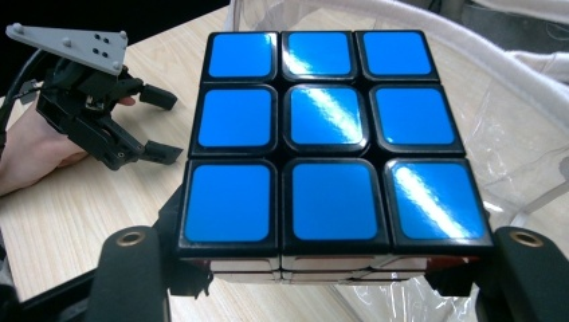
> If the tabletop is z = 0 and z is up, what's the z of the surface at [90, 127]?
It's 3.2 in up.
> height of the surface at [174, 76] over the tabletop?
It's 0.0 in up.
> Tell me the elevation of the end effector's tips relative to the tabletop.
The tips are 7.0 in up.
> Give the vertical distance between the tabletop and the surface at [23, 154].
Its height is 2.1 in.
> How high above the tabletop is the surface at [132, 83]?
It's 2.0 in up.
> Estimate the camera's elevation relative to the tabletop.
It's 10.8 in up.
